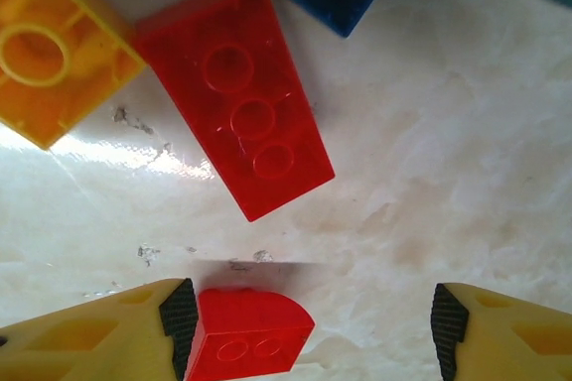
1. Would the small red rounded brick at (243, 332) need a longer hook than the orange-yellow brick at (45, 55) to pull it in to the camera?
yes
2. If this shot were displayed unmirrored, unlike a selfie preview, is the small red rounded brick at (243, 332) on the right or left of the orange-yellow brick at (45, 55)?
right
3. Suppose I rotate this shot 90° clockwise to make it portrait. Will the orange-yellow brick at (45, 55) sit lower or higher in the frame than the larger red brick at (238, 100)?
higher
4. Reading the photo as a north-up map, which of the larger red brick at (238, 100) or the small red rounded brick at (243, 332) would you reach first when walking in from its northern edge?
the larger red brick
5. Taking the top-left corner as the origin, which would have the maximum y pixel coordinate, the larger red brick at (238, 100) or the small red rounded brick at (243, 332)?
the small red rounded brick
